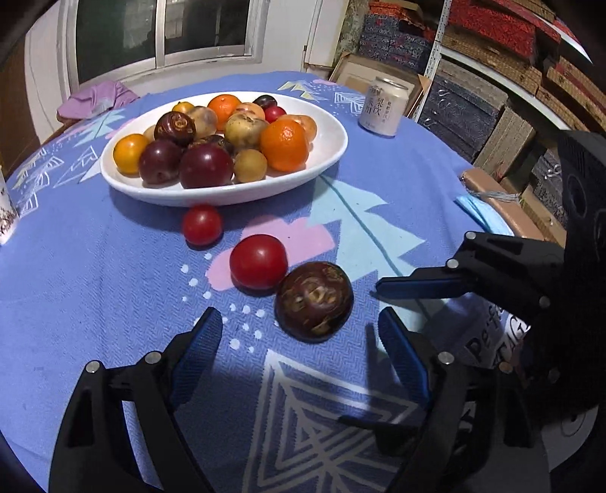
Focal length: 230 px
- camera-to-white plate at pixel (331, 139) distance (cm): 22.4
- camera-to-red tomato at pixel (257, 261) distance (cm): 11.9
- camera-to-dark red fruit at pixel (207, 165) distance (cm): 14.1
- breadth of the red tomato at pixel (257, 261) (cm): 3.2
